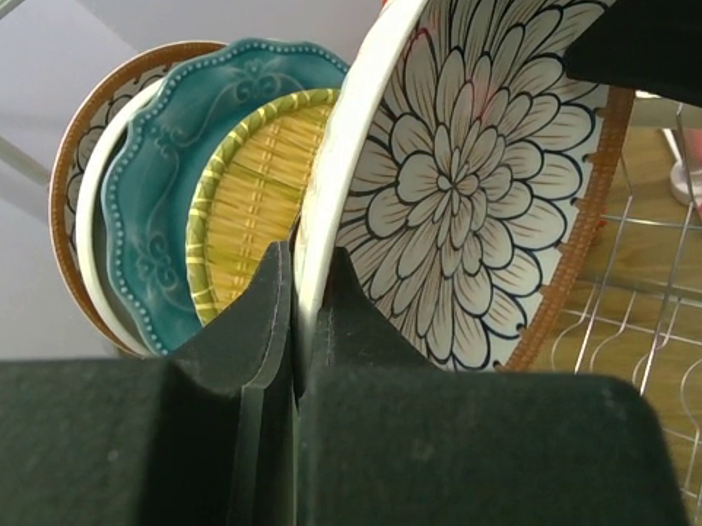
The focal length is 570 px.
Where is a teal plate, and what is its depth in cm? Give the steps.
Location: (216, 89)
Opposite edges: (121, 300), (271, 41)
Size in pixels = √((271 - 121)² + (300 - 41)²) = 299 px
Actual size ≈ 16.1 cm
Distance = focal length × actual size / size in pixels = 570 × 16.1 / 299 = 30.7 cm
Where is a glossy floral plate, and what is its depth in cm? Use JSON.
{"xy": [467, 159], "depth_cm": 20.4}
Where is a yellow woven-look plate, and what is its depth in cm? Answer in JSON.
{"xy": [253, 184], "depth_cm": 30.3}
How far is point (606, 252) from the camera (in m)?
0.643
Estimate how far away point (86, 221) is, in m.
0.278
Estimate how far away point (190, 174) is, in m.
0.309
